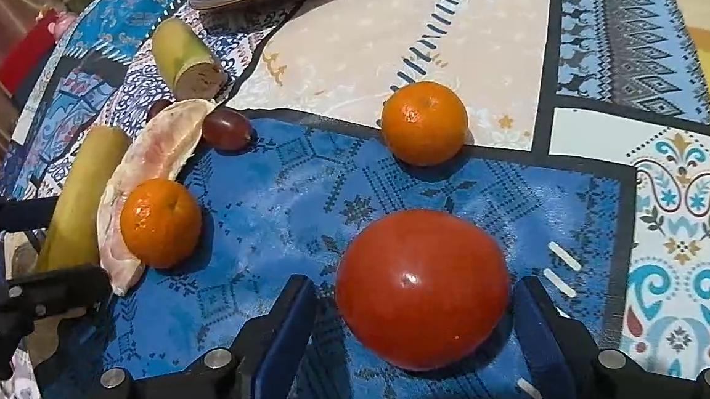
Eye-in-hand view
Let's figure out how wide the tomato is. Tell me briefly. Something like 0.047 m.
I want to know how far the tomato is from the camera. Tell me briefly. 0.092 m.
